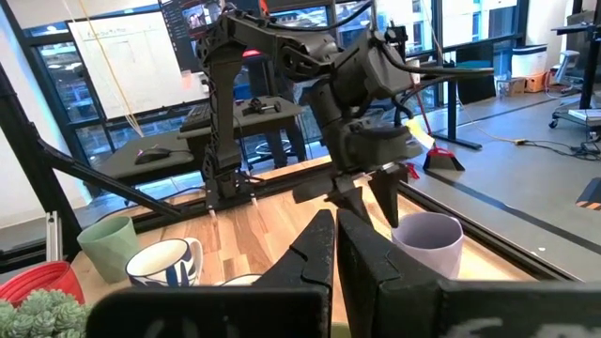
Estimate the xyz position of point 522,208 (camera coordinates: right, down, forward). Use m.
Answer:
(1.463, 0.268, 2.050)

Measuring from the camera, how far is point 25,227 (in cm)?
303.6

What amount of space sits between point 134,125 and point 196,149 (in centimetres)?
243.2

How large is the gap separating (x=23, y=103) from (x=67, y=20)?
2.946ft

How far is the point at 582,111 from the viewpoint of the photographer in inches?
120.19

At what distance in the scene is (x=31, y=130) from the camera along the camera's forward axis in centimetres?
60.4

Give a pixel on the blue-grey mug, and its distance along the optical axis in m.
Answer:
[430, 242], 0.426 m

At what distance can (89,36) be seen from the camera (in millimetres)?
2785

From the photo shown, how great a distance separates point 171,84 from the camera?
3.04 meters

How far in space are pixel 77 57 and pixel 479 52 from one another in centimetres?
493.5

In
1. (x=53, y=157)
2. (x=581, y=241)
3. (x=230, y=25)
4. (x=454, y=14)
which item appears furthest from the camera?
(x=454, y=14)

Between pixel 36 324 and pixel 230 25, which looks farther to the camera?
pixel 230 25

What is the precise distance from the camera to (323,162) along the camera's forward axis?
92.8 centimetres

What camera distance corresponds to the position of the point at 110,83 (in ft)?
9.65

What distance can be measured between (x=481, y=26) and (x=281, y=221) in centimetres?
498.1

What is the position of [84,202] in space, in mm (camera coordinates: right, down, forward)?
(-2420, 360, 3300)

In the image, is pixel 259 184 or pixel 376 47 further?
pixel 259 184

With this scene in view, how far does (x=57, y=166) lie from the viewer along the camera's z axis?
0.64 meters
